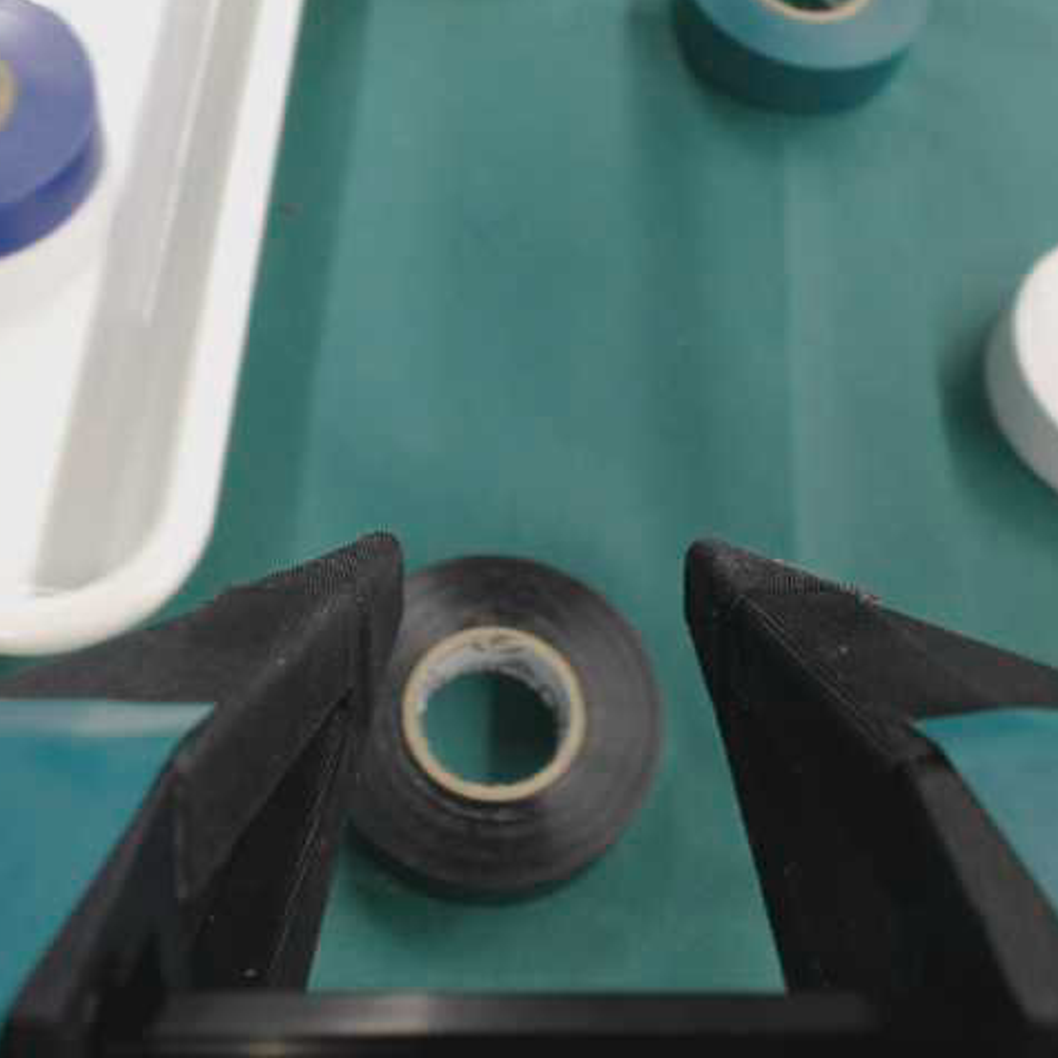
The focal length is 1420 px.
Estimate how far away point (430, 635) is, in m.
0.289
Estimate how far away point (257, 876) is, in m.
0.130
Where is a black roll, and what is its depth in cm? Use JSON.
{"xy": [493, 840], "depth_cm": 27.1}
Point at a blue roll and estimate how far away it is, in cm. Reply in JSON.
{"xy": [809, 50], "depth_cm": 37.8}
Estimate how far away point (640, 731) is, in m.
0.284
